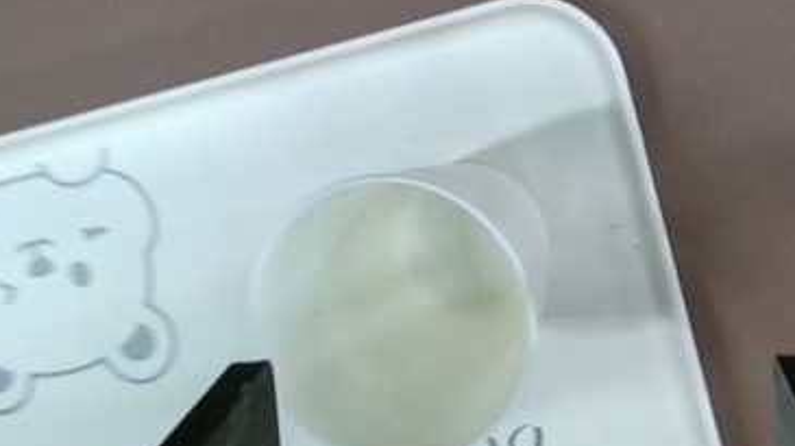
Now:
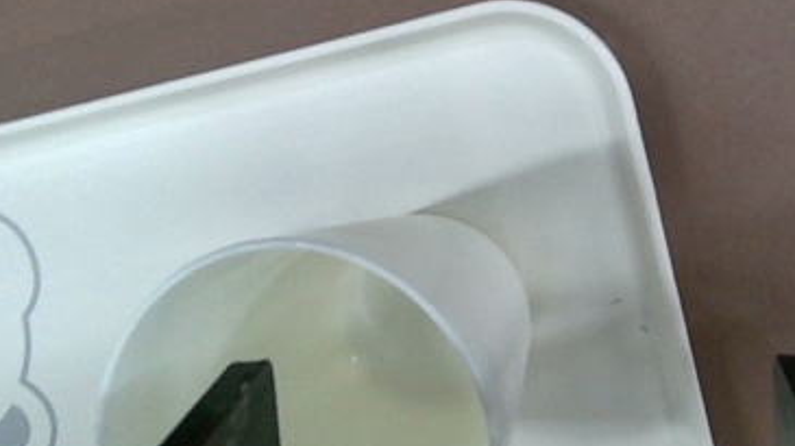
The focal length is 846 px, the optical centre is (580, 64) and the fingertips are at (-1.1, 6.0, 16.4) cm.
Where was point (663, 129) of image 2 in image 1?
[649, 92]
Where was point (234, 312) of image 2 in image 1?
[331, 236]
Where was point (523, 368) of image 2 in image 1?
[545, 276]
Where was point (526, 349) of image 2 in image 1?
[546, 266]
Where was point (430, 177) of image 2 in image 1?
[465, 134]
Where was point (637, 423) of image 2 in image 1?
[632, 319]
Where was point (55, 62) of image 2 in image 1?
[160, 51]
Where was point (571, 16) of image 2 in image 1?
[574, 5]
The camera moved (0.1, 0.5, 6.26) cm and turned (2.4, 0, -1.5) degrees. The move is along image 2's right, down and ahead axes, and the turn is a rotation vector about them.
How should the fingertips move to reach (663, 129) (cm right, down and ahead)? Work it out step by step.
Match in image 1: (649, 92)
Lens distortion: small
Without the rotation = (649, 92) rotated by (-2.4, 0, 1.5) degrees = (648, 129)
Shift in x = 648 - 663 = -15 px
Pixels from centre = 648 - 580 = 68 px
Depth = (focal length × move right - pixels from centre × move ahead) / shift = (846 × 0.1 - 68 × 6.26) / (-15) = (84.6 - 425.68) / (-15) = -341.08 / (-15) = 22.7 cm
Right of the camera = (x - centre x) × depth / focal length = (663 - 580) × 22.7 / 846 = 2.2 cm
Down from the camera = (y - centre y) × depth / focal length = (129 - 64) × 22.7 / 846 = 1.7 cm
Offset = (right, down, depth) - fingertips = (2.2, 1.7, 22.7) - (-1.1, 6.0, 16.4) = (3.3, -4.3, 6.3) cm
Between the fingers? no
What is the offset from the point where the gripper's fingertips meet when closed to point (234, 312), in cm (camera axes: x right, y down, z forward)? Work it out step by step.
Match in image 1: (331, 236)
Lens distortion: small
Without the rotation = (331, 236) rotated by (-2.4, 0, 1.5) degrees = (324, 267)
Shift in x = 324 - 234 = 90 px
Pixels from centre = 324 - 580 = -256 px
Depth = (focal length × move right - pixels from centre × move ahead) / shift = (846 × 0.1 - (-256) × 6.26) / 90 = (84.6 - (-1602.56)) / 90 = 1687.16 / 90 = 18.7 cm
Right of the camera = (x - centre x) × depth / focal length = (234 - 580) × 18.7 / 846 = -7.6 cm
Down from the camera = (y - centre y) × depth / focal length = (312 - 64) × 18.7 / 846 = 5.5 cm
Offset = (right, down, depth) - fingertips = (-7.6, 5.5, 18.7) - (-1.1, 6.0, 16.4) = (-6.5, -0.5, 2.3) cm
Between the fingers? no
